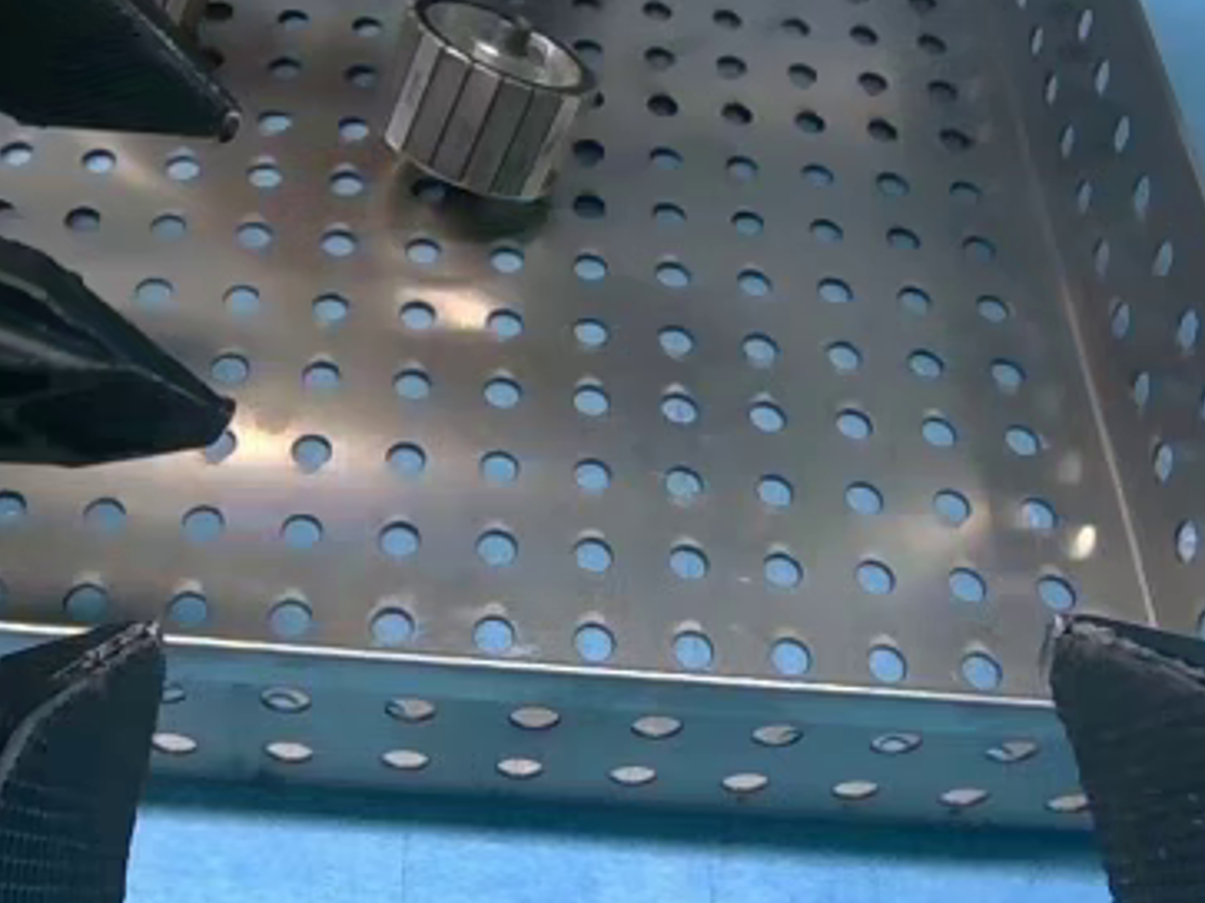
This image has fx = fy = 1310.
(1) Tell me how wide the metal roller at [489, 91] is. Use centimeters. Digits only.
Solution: 3.3
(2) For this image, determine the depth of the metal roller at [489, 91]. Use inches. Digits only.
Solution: 8.5
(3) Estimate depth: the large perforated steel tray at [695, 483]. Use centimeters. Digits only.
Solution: 21.1
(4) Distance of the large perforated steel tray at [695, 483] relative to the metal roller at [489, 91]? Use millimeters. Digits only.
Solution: 73
